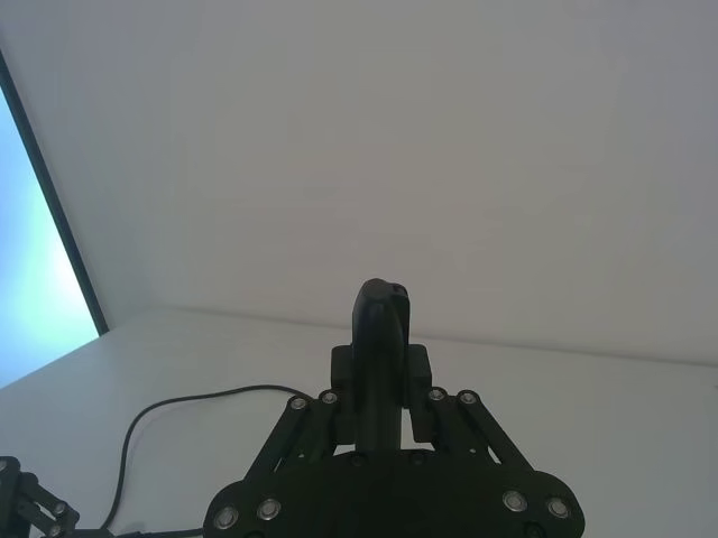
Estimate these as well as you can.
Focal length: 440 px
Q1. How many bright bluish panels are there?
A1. Just one

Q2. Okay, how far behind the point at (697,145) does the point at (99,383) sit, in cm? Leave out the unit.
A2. 17.4

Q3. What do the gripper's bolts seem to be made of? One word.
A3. Metal

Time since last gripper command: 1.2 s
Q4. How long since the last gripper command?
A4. 1.2 s

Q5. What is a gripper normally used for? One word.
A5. Grasping

